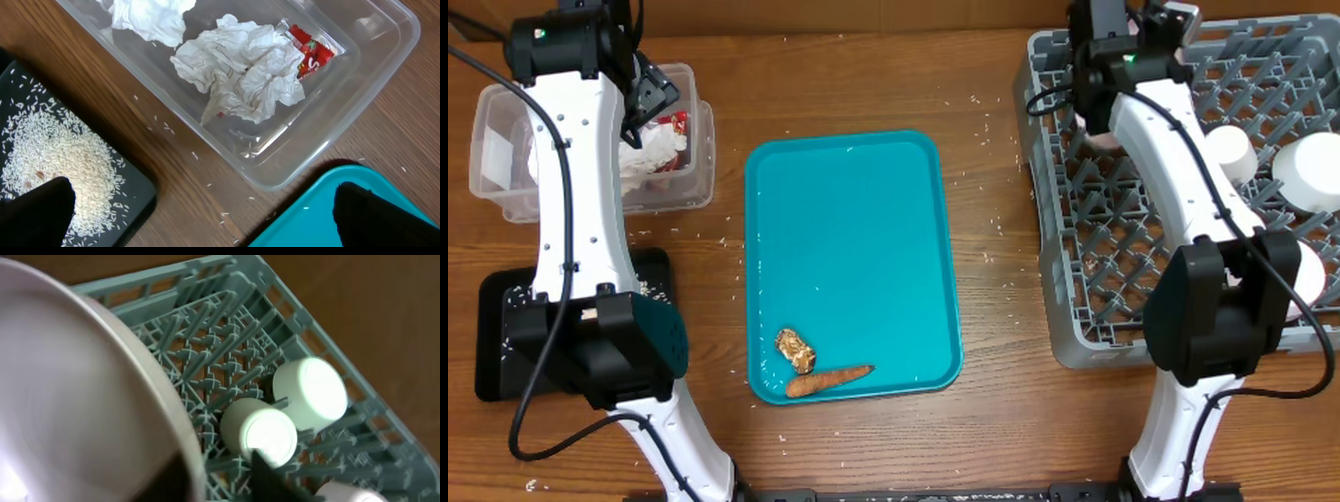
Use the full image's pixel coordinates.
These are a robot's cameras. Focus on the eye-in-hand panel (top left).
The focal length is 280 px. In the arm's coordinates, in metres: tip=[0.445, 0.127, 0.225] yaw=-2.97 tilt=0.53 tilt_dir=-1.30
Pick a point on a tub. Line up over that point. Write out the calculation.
Tub: at (373, 6)
Where the gripper would land: (212, 148)
Offset right in the picture ~ 0.136 m
Offset up in the picture ~ 0.121 m
Picture right, in the arm's axes = (cos(yaw), sin(yaw)) = (cos(-2.97), sin(-2.97)) = (-0.985, -0.171)
Picture up, in the arm's axes = (-sin(yaw), cos(yaw)) = (0.171, -0.985)
Move = offset right * picture right + offset up * picture up = 0.136 * (-0.985, -0.171) + 0.121 * (0.171, -0.985) = (-0.113, -0.142) m
New position = tip + move = (0.445, 0.127) + (-0.113, -0.142) = (0.332, -0.015) m
Length of the move = sqrt((-0.113)**2 + (-0.142)**2) = 0.181 m
Lined up already (within 0.02 m)? 0.181 >= 0.02, so no
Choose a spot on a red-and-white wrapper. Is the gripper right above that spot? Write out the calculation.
Red-and-white wrapper: at (311, 50)
Where the gripper would land: (212, 148)
Offset right in the picture ~ 0.099 m
Offset up in the picture ~ 0.095 m
Picture right, in the arm's axes = (cos(yaw), sin(yaw)) = (cos(-2.97), sin(-2.97)) = (-0.985, -0.171)
Picture up, in the arm's axes = (-sin(yaw), cos(yaw)) = (0.171, -0.985)
Move = offset right * picture right + offset up * picture up = 0.099 * (-0.985, -0.171) + 0.095 * (0.171, -0.985) = (-0.081, -0.111) m
New position = tip + move = (0.445, 0.127) + (-0.081, -0.111) = (0.364, 0.016) m
Length of the move = sqrt((-0.081)**2 + (-0.111)**2) = 0.137 m
Lined up (within 0.02 m)? 0.137 >= 0.02, so no
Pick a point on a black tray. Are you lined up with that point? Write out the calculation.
Black tray: at (132, 186)
Where the gripper would land: (212, 148)
Offset right in the picture ~ -0.095 m
Offset up in the picture ~ -0.059 m
Picture right, in the arm's axes = (cos(yaw), sin(yaw)) = (cos(-2.97), sin(-2.97)) = (-0.985, -0.171)
Picture up, in the arm's axes = (-sin(yaw), cos(yaw)) = (0.171, -0.985)
Move = offset right * picture right + offset up * picture up = -0.095 * (-0.985, -0.171) + (-0.059) * (0.171, -0.985) = (0.083, 0.074) m
New position = tip + move = (0.445, 0.127) + (0.083, 0.074) = (0.528, 0.201) m
Length of the move = sqrt(0.083**2 + 0.074**2) = 0.111 m
Lined up (within 0.02 m)? 0.111 >= 0.02, so no
